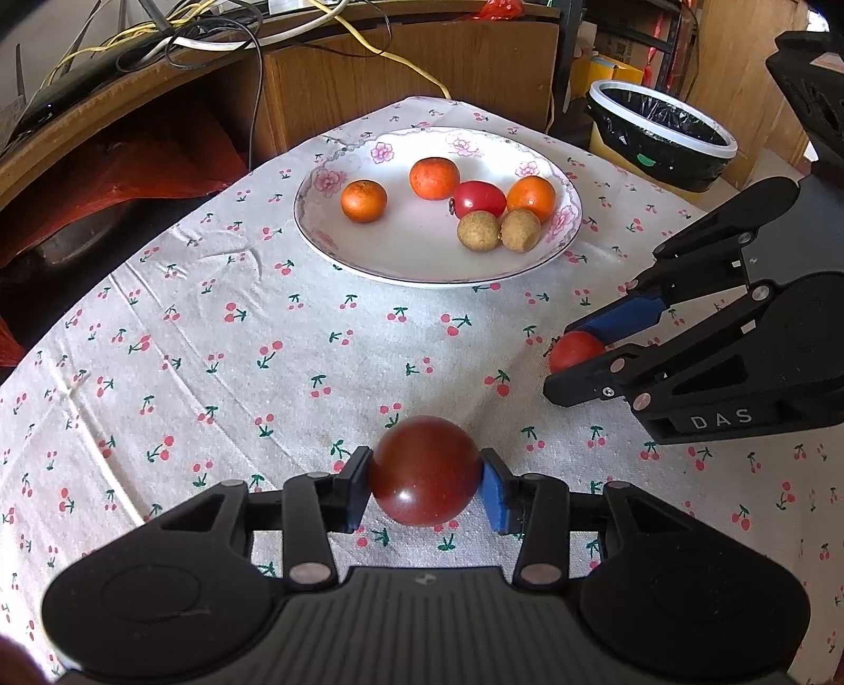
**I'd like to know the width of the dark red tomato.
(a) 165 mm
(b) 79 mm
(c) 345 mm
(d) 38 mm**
d

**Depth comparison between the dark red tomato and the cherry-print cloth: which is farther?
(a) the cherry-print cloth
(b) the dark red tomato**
a

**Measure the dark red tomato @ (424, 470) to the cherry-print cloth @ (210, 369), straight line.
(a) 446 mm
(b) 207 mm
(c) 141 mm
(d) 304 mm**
c

